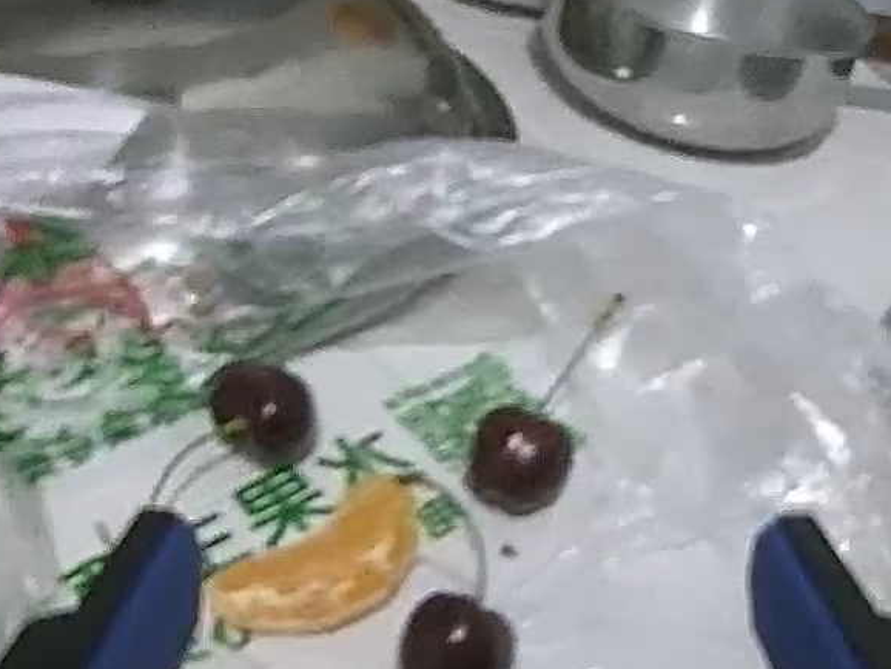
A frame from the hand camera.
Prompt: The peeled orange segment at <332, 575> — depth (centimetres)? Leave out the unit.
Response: 20.8

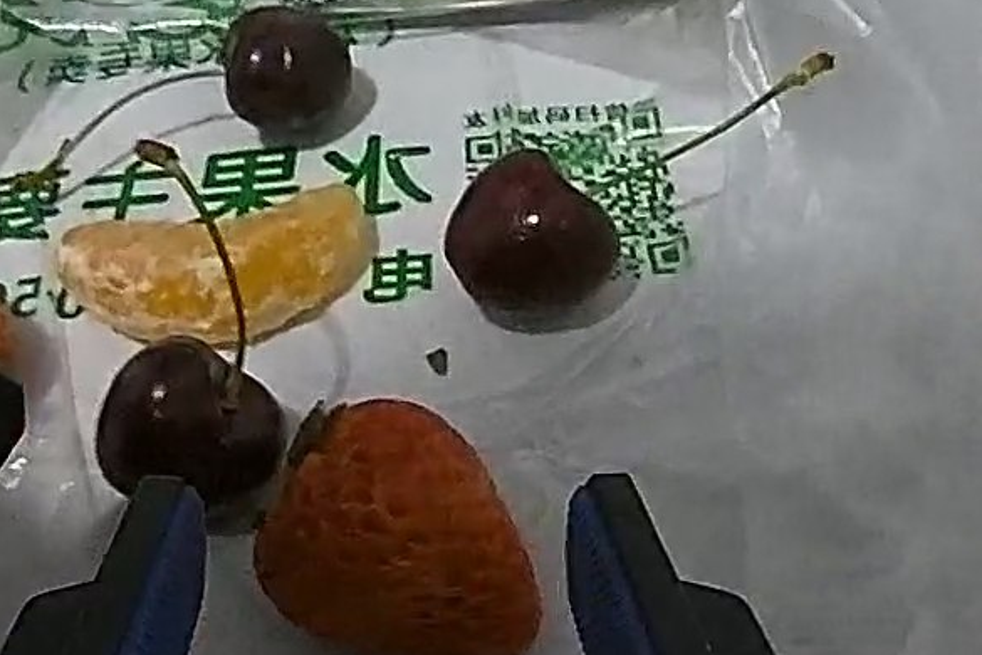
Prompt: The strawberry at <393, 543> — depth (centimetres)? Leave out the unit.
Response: 12.5

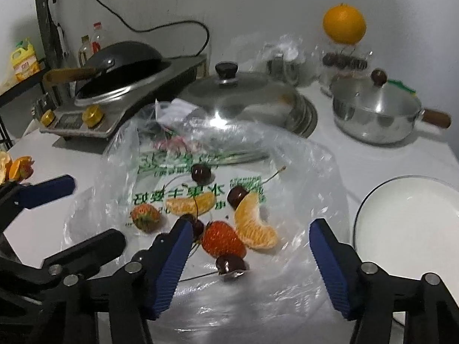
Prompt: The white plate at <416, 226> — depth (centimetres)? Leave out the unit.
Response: 19.8

